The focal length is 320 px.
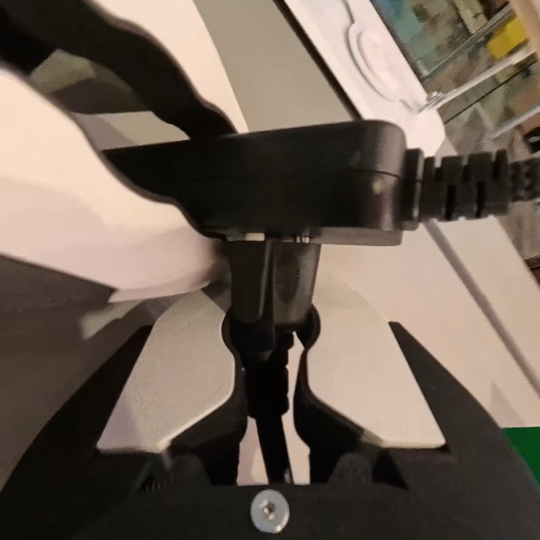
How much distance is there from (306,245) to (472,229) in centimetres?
37.0

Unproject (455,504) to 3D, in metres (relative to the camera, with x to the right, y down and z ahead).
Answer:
(0.031, 0.040, 0.052)

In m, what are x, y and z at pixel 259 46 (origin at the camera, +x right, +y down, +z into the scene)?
(-0.007, -0.163, 0.247)

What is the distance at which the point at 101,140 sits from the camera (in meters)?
0.154

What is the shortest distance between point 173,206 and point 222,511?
0.206 ft

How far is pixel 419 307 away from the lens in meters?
0.265

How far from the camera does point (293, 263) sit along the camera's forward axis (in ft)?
0.292

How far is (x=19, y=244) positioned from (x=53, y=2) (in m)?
0.044

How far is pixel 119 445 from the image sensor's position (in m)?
0.062

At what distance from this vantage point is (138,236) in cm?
7.1

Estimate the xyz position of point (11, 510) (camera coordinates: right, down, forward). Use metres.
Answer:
(-0.043, 0.040, 0.053)

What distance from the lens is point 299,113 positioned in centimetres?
25.0

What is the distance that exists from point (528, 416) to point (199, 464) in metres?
0.400

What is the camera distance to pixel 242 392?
7.5 centimetres

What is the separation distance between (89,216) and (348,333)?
0.225 feet

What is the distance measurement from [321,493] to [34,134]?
73 mm

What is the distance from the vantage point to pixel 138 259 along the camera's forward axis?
0.234 feet

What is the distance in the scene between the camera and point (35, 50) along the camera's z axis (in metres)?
0.081
